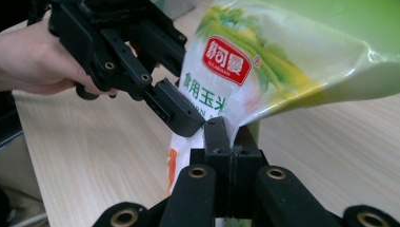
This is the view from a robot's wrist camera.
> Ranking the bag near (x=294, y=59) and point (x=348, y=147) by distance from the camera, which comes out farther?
Point (x=348, y=147).
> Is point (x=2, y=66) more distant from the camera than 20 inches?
No.
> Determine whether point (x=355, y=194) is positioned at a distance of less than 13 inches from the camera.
Yes.
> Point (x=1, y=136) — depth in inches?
47.5 inches.
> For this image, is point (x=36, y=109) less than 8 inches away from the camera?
No.
